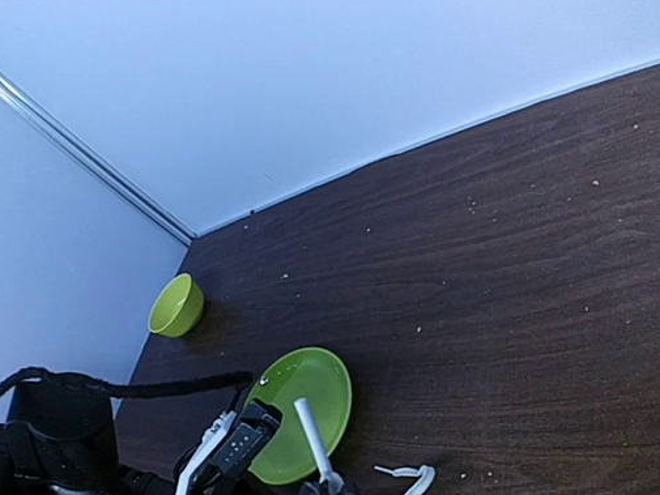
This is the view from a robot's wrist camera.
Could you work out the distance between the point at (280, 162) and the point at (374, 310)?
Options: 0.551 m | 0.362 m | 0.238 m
0.362 m

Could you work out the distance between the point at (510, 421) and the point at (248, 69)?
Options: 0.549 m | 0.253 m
0.549 m

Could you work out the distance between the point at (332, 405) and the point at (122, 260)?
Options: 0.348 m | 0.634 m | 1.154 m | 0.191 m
0.634 m

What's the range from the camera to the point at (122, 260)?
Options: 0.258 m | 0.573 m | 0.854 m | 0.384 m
0.854 m

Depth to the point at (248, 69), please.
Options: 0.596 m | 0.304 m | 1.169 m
0.596 m

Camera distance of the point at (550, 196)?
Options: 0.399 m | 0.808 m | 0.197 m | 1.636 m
0.399 m

